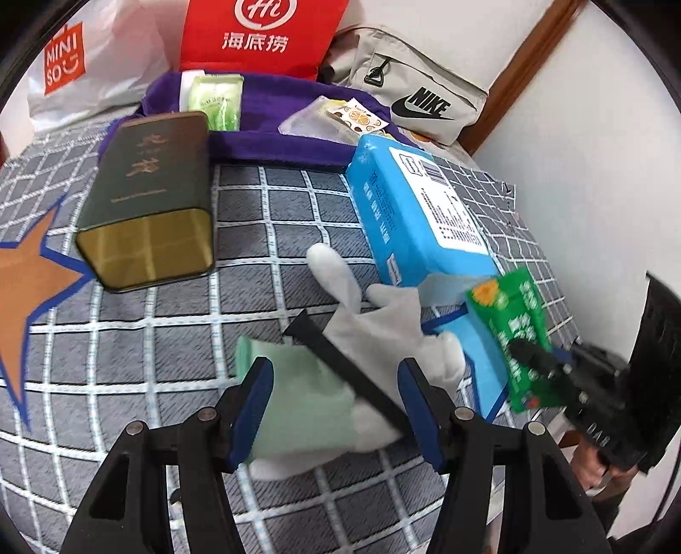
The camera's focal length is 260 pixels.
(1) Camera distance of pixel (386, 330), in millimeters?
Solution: 148 millimeters.
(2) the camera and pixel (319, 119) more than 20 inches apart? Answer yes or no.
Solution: No.
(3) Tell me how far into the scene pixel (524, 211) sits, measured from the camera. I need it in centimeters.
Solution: 51.3 centimeters.
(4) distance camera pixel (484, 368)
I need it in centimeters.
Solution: 20.0 centimeters.
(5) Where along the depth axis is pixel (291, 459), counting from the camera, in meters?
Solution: 0.121 meters.
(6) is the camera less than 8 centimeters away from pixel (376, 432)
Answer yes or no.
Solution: No.
